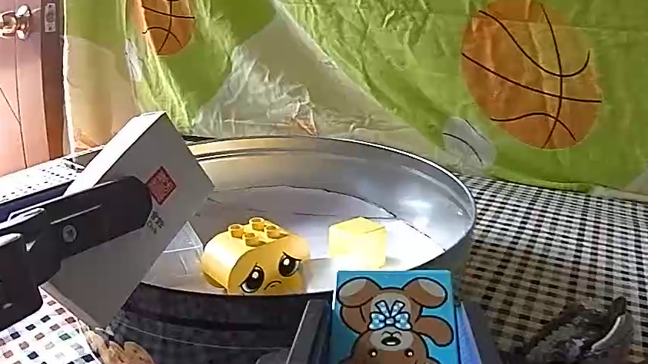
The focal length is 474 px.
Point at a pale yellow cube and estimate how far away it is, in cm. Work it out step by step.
Location: (358, 240)
Opposite edges: (327, 243), (386, 243)
Apparent size = 386 - 327 = 59 px
Real size ≈ 3.9 cm
Depth = focal length · real size / apparent size = 474 · 3.9 / 59 = 31.3 cm
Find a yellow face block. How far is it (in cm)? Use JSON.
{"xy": [258, 256], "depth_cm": 26.6}
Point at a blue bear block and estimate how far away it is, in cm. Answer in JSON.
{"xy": [393, 348], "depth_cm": 10.9}
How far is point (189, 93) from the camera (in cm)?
62.0
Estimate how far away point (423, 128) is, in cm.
56.1
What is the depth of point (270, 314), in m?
0.174
